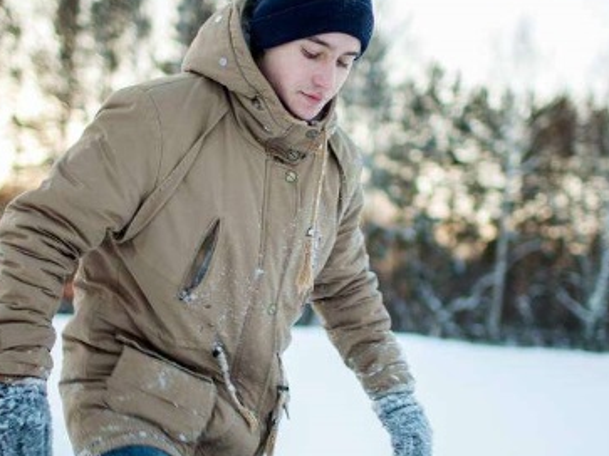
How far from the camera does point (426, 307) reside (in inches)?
883

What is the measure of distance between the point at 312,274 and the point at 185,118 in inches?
25.5

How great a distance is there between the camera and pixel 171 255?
71.2 inches

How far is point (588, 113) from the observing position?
71.6 ft

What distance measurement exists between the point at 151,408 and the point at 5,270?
1.74ft

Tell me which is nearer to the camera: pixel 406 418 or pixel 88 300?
pixel 88 300

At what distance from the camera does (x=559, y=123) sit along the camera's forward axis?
22.2 meters

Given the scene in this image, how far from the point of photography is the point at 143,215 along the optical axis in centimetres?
179

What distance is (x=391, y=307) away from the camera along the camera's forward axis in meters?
21.6

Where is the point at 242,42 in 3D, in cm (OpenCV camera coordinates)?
(-18, -52, 187)

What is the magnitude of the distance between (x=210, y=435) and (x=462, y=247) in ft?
71.5

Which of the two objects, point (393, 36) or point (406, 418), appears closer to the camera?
point (406, 418)

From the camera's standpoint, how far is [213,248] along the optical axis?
6.00ft

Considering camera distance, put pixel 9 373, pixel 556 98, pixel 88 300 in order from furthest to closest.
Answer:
pixel 556 98, pixel 88 300, pixel 9 373

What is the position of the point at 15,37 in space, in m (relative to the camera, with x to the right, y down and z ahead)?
(-7.55, -4.97, 17.42)

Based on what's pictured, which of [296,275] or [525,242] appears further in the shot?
[525,242]

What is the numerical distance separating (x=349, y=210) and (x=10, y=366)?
50.4 inches

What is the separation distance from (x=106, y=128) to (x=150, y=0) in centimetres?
1669

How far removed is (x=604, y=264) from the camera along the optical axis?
17.5m

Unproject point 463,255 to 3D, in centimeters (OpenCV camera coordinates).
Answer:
(570, 99, 2309)

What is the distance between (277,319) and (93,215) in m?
0.64

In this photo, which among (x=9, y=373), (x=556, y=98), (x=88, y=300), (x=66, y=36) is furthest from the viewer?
(x=556, y=98)

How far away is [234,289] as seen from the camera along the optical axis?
1.88 meters
